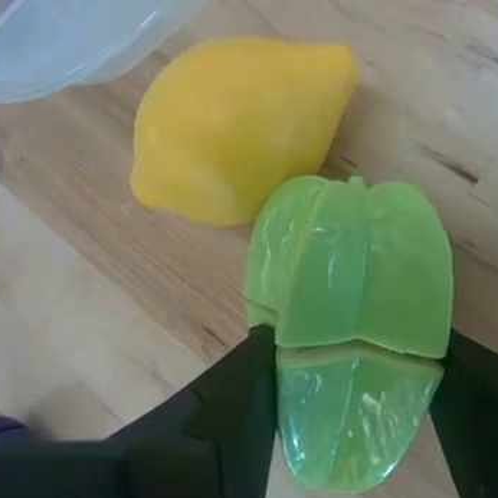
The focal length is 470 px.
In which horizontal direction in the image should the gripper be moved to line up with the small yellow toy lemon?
left
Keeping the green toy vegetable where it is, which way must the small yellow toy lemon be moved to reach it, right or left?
right
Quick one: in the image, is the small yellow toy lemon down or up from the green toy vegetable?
up
